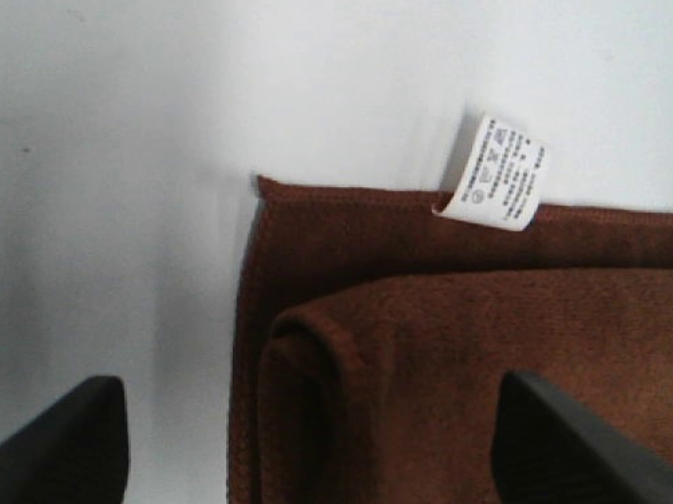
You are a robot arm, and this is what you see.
Input: Let me check the distance from the point at (139,274) to the point at (392,46). Give it in meters.
Output: About 0.091 meters.
Input: Let me check the distance from the small white tag at (495,171) to the point at (519,74). Give it in meters.
Output: About 0.036 meters.
Input: Let me check the distance from the point at (240,243) to the point at (491,47). Give it in meters.
Output: About 0.097 meters.
Input: Let me check the distance from the point at (434,432) to the point at (448,193). Give it in meters.
Output: About 0.070 meters.
Input: Can you tell if the small white tag at (495,171) is more than 0.29 meters away from the camera? Return a boolean.
Output: False
